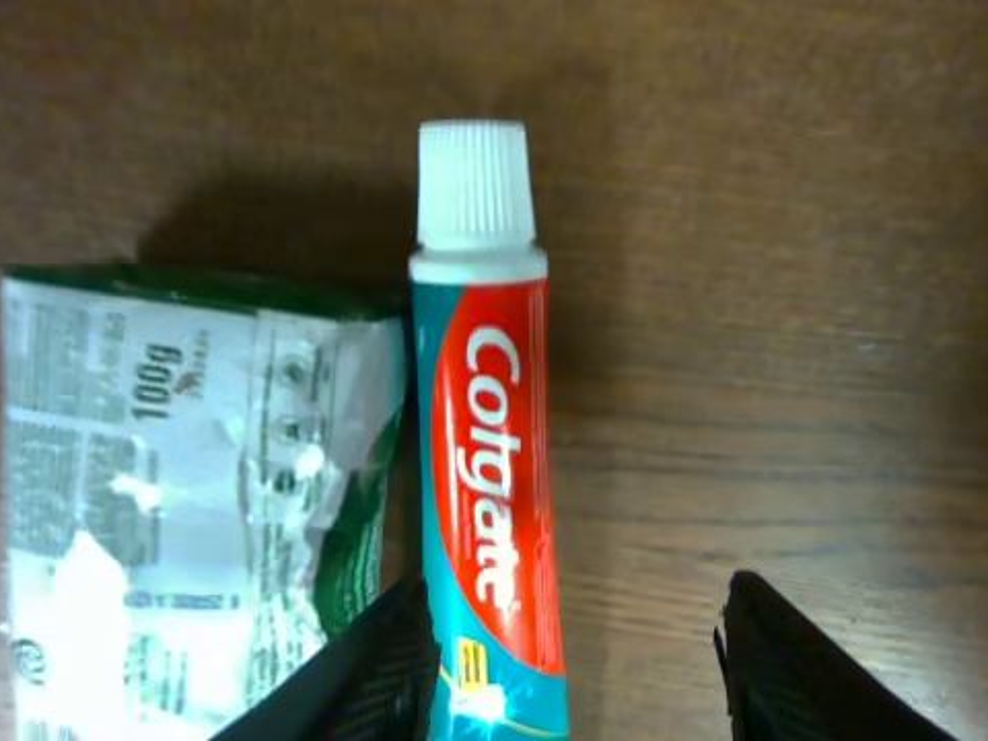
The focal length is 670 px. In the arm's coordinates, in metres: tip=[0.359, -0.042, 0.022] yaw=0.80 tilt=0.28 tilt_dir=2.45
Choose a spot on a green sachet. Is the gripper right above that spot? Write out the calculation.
Green sachet: pixel (194, 495)
Where the gripper would land: (583, 520)
Offset right in the image ≈ -0.056 m
Offset up in the image ≈ 0.016 m
Image right, in the arm's axes = (cos(yaw), sin(yaw)) = (cos(0.80), sin(0.80)) = (0.697, 0.717)
Image up, in the arm's axes = (-sin(yaw), cos(yaw)) = (-0.717, 0.697)
Move = offset right × image right + offset up × image up = -0.056 × (0.697, 0.717) + 0.016 × (-0.717, 0.697) = (-0.051, -0.029) m
Goal = tip + move = (0.359, -0.042) + (-0.051, -0.029) = (0.308, -0.071) m
Length of the move = √((-0.051)² + (-0.029)²) = 0.059 m
Lined up (within 0.02 m)? 0.059 ≥ 0.02, so no
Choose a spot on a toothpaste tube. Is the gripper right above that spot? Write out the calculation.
Toothpaste tube: pixel (484, 414)
Where the gripper would land: (583, 520)
Offset right in the image ≈ -0.014 m
Offset up in the image ≈ 0.026 m
Image right, in the arm's axes = (cos(yaw), sin(yaw)) = (cos(0.80), sin(0.80)) = (0.697, 0.717)
Image up, in the arm's axes = (-sin(yaw), cos(yaw)) = (-0.717, 0.697)
Move = offset right × image right + offset up × image up = -0.014 × (0.697, 0.717) + 0.026 × (-0.717, 0.697) = (-0.028, 0.008) m
Goal = tip + move = (0.359, -0.042) + (-0.028, 0.008) = (0.331, -0.034) m
Length of the move = √((-0.028)² + 0.008²) = 0.029 m
Lined up (within 0.02 m)? 0.029 ≥ 0.02, so no
